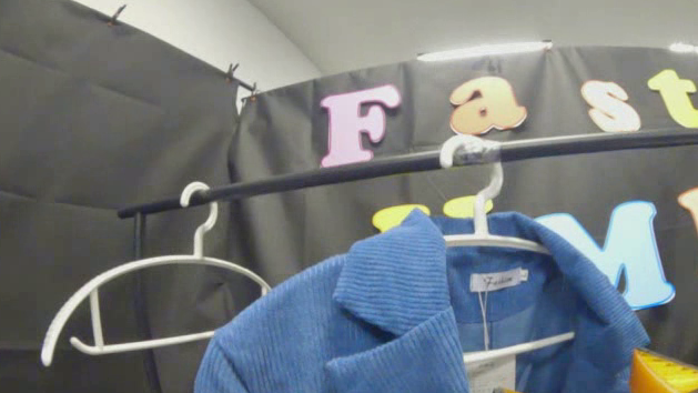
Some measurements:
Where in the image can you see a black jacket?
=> no black jacket in view
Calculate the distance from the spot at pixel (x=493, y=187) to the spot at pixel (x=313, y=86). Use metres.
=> 1.28 metres
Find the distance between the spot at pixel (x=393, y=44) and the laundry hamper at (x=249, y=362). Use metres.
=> can't see any laundry hamper
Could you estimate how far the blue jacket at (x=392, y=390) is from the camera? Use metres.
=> 0.17 metres
